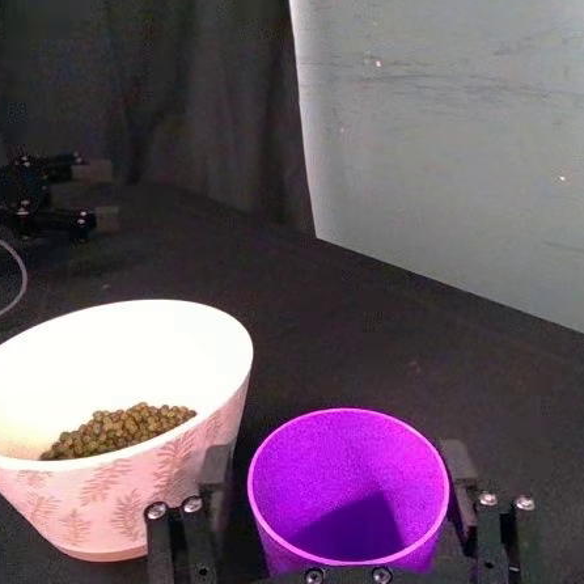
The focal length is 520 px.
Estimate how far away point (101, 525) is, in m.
0.202
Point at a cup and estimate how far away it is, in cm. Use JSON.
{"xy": [118, 355], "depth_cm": 29.6}
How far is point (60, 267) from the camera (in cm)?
56.7
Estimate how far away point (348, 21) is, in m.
0.853
